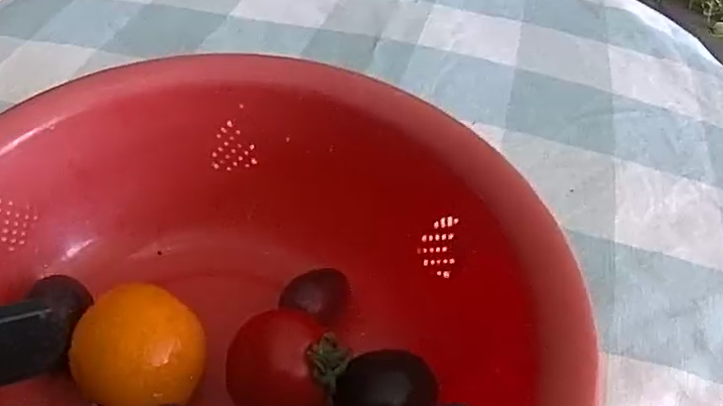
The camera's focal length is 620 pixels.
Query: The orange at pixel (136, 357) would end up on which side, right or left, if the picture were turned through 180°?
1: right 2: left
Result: 1
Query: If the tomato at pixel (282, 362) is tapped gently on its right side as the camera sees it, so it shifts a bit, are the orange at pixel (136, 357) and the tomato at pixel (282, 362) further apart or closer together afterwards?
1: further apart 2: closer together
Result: 2
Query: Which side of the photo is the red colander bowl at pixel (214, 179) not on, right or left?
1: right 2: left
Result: 1
